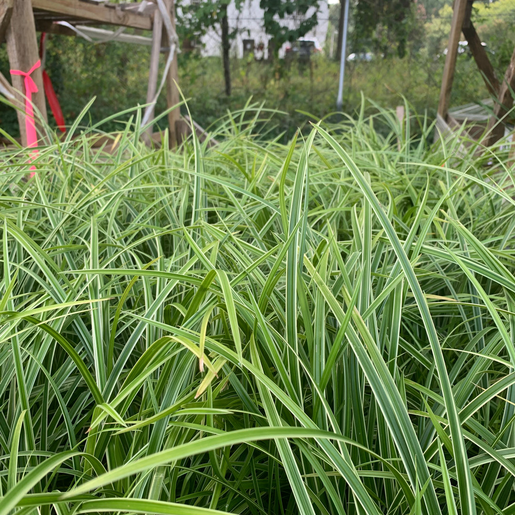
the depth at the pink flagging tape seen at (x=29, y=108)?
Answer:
around 2.56 m
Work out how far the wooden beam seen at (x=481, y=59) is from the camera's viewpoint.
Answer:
around 3.77 m
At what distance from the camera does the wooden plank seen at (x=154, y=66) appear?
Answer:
around 3.92 m
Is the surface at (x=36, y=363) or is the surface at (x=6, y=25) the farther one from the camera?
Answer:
the surface at (x=6, y=25)
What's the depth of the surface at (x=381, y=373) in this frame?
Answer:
around 1.78 m
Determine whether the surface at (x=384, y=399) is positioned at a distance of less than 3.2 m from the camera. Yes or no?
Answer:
yes
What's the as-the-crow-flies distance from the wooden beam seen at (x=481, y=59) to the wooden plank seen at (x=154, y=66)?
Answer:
around 1.74 m
